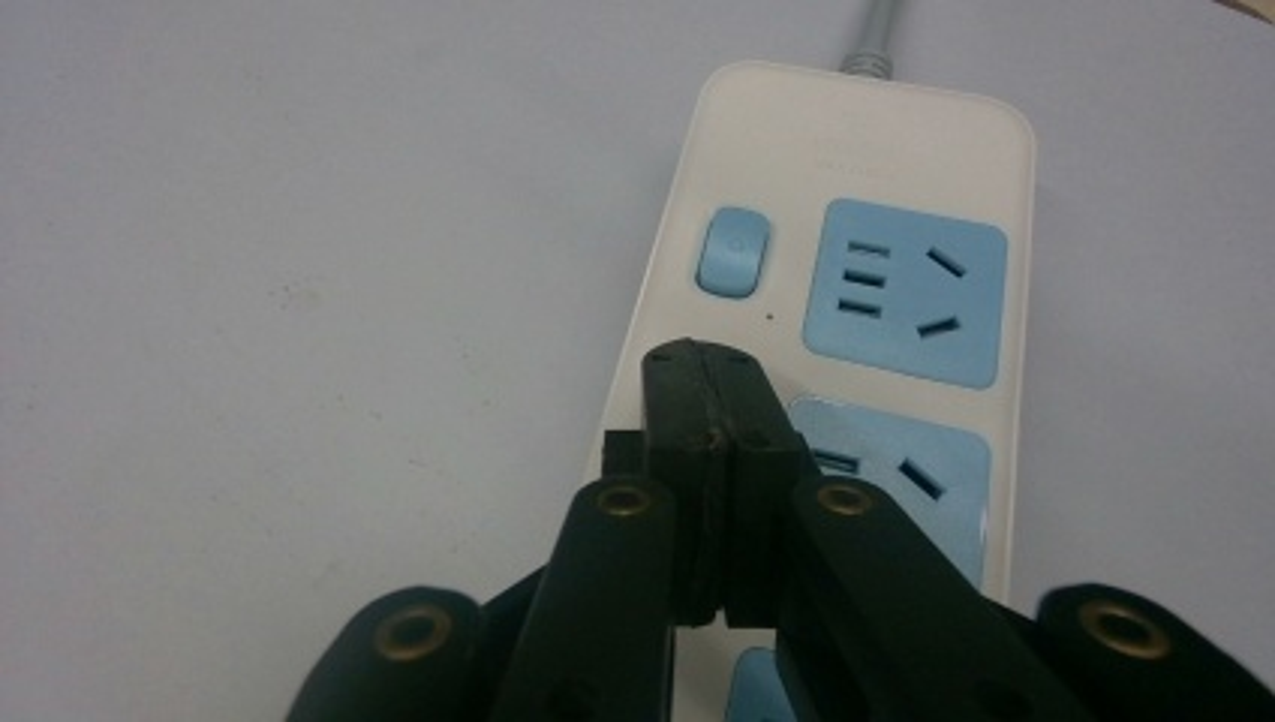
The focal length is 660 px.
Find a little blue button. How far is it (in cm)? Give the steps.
Pixel: (732, 251)
Edges: (705, 246), (761, 259)
Apparent span = sqrt((761 - 705)**2 + (259 - 246)**2) = 57 px
True span ~ 1.1 cm
Distance = focal length * true span / apparent span = 660 * 1.1 / 57 = 12.7 cm
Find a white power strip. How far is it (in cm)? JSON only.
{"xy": [843, 257], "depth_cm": 12.3}
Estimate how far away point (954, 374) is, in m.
0.113
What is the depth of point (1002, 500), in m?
0.105
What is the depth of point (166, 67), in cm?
19.8
